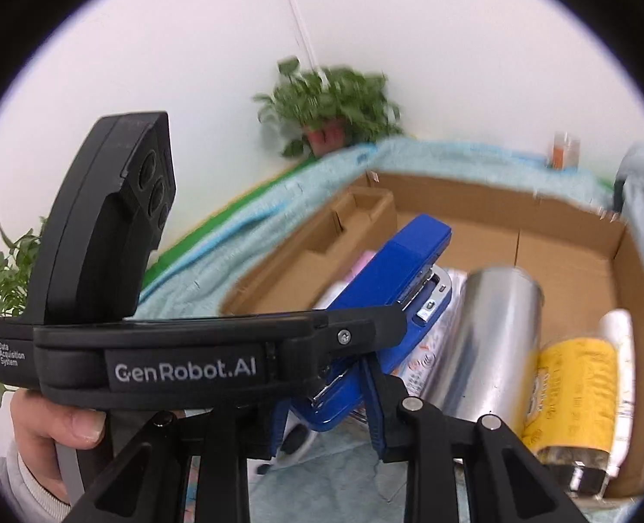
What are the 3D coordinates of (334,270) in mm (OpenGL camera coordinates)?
(13, -10, -281)

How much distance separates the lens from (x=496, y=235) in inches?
12.62

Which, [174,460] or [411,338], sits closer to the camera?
[174,460]

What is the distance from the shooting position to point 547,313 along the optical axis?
20.5 cm

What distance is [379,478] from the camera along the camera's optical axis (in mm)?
153

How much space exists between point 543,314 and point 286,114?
2.858 ft

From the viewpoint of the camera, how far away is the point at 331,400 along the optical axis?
114 mm

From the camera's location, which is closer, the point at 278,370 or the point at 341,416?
the point at 278,370

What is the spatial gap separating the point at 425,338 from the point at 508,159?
708 millimetres

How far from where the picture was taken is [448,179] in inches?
13.42

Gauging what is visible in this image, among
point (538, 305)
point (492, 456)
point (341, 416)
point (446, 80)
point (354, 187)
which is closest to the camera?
point (492, 456)

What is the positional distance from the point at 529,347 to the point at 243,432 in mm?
174

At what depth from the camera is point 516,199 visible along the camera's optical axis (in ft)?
0.944

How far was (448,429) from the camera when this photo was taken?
64 millimetres

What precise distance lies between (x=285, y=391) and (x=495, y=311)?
0.514 ft

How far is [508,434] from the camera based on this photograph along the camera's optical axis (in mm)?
53

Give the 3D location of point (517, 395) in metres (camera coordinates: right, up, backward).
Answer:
(0.116, -0.077, -0.110)

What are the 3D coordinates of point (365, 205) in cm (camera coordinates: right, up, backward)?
(6.3, 8.4, -38.3)

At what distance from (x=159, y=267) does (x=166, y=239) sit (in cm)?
12.2

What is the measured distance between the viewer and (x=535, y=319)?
142 millimetres

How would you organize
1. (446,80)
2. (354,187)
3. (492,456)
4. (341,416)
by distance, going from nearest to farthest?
1. (492,456)
2. (341,416)
3. (354,187)
4. (446,80)

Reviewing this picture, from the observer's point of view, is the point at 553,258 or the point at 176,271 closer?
the point at 553,258

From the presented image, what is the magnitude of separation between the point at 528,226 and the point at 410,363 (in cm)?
29.2
